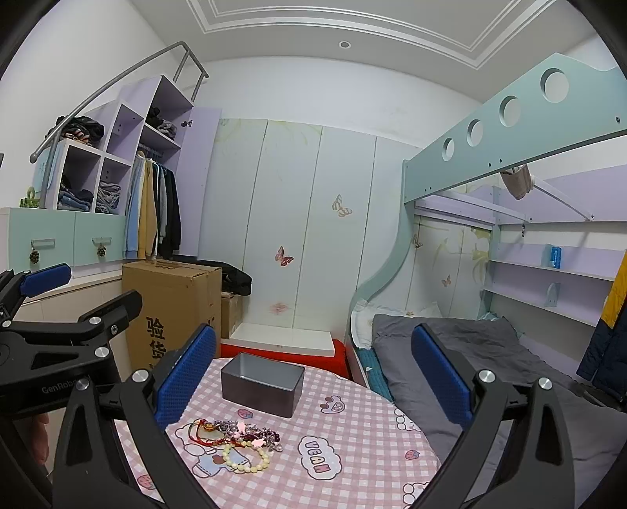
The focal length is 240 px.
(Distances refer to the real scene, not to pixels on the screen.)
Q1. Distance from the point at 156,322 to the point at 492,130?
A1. approx. 156.2 centimeters

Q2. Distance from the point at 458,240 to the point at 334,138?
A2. approx. 117.2 centimeters

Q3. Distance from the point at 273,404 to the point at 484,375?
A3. approx. 39.6 centimeters

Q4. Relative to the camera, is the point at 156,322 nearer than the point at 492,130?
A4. no

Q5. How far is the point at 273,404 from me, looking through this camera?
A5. approx. 36.5 centimeters

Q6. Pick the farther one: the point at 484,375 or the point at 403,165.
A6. the point at 403,165

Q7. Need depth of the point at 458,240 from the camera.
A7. approx. 158.1 centimeters

